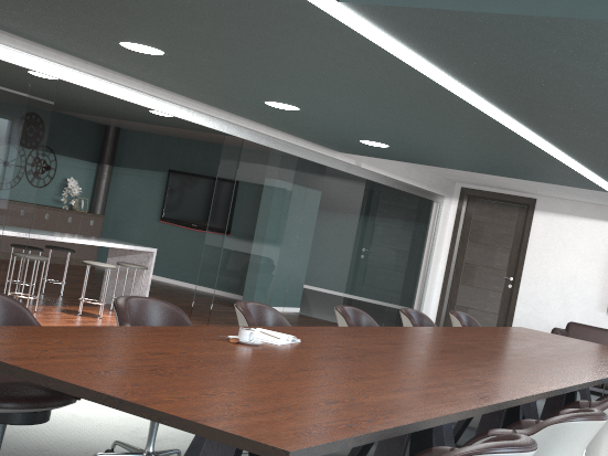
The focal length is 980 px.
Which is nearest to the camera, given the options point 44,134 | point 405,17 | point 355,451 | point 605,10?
point 605,10

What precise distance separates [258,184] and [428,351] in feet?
13.6

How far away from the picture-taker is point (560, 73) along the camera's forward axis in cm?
398

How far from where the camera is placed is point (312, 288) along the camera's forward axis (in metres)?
10.2

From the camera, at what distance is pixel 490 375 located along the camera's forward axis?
14.7 ft

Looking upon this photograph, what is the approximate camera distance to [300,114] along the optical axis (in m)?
7.24

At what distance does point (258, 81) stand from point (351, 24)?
7.22 ft

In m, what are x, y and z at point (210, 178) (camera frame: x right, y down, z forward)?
(-1.40, -0.74, 14.74)

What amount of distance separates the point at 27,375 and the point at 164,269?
1257 cm

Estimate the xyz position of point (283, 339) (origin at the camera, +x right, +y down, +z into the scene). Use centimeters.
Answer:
(-9, 48, 419)

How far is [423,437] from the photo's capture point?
4.97 metres

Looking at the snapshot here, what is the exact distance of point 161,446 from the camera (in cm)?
493

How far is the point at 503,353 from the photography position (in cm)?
572

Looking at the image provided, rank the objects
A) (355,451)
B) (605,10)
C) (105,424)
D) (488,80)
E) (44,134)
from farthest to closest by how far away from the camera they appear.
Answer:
(44,134) → (105,424) → (355,451) → (488,80) → (605,10)

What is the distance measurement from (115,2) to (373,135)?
11.8ft

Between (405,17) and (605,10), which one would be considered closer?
(605,10)

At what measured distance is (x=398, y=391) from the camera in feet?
11.4

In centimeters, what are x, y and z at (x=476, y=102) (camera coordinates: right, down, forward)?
(89, -65, 502)

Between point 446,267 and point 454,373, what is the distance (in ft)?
28.7

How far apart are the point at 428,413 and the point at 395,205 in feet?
28.2

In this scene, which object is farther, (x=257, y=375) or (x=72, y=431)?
(x=72, y=431)

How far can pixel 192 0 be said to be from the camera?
4000 millimetres

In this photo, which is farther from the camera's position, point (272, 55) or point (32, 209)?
point (32, 209)
